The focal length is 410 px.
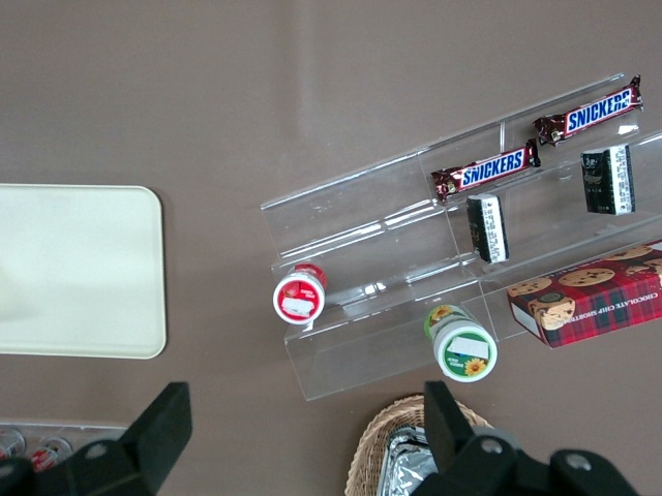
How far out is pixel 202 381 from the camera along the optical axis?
619mm

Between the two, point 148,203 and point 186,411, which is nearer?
point 186,411

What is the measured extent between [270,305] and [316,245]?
0.11 m

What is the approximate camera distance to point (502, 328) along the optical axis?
0.49 m

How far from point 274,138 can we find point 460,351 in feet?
1.23

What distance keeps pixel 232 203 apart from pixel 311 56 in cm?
22.6

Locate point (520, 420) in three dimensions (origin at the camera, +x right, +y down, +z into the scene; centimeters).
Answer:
(26.6, 25.5, 59.9)

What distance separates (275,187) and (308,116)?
4.23 inches

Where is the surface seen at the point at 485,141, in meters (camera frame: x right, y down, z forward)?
(0.197, -0.139, 0.548)

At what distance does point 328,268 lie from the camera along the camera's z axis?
579 mm

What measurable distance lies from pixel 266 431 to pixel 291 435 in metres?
0.04

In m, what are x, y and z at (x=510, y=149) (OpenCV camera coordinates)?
(0.225, -0.125, 0.535)

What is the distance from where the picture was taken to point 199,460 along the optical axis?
64.4cm

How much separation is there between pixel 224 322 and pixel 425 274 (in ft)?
0.99

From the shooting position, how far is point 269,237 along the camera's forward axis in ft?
1.91

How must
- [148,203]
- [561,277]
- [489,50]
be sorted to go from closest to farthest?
1. [561,277]
2. [489,50]
3. [148,203]

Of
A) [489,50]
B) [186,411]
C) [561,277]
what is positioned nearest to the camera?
[186,411]

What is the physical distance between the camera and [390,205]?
1.855ft

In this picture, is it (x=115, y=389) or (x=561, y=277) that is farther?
(x=115, y=389)

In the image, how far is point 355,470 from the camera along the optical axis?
22.41 inches

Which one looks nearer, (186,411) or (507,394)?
(186,411)

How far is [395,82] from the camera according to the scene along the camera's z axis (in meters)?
0.55

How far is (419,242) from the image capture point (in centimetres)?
57.2
